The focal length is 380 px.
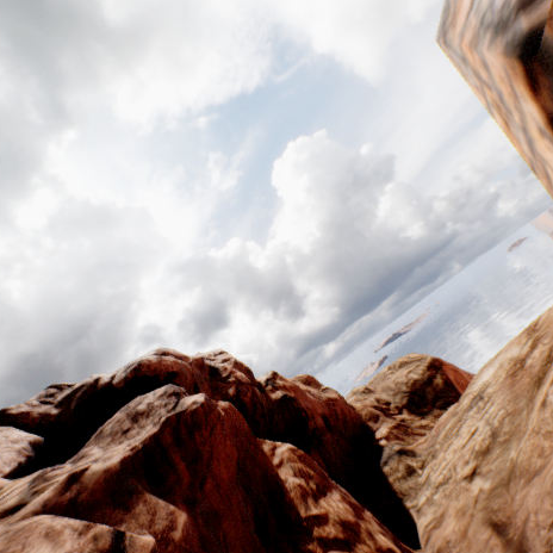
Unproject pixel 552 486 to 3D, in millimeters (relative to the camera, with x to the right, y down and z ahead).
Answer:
(5269, 4106, 7659)

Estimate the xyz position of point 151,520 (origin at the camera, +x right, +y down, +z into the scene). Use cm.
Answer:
(-211, 410, 592)

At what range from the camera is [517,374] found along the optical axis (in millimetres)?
12672

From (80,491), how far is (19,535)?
2.68 meters

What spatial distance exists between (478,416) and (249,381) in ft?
31.2

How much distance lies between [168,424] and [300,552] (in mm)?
4442

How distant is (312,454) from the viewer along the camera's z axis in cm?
1684

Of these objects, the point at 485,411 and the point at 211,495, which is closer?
the point at 211,495

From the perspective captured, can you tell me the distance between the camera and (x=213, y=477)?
8777 mm

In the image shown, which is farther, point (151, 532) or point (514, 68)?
point (151, 532)

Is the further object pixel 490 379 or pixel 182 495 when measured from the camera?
pixel 490 379

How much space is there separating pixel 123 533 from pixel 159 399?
7.27m

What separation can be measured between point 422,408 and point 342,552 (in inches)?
653

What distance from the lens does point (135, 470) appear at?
7104 mm

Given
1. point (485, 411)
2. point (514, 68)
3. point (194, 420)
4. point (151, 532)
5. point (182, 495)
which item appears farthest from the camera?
point (485, 411)

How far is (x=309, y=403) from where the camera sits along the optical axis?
20110 millimetres

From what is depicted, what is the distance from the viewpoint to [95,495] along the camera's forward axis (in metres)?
5.81

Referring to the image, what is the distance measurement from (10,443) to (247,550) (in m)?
6.41

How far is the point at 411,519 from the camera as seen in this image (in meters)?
13.8

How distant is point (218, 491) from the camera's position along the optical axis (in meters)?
8.49

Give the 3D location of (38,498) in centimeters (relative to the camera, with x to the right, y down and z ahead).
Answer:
(-381, 356, 549)

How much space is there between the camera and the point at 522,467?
973cm

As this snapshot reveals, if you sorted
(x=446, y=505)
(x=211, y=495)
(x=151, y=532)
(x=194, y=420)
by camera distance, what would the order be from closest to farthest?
(x=151, y=532) → (x=211, y=495) → (x=194, y=420) → (x=446, y=505)
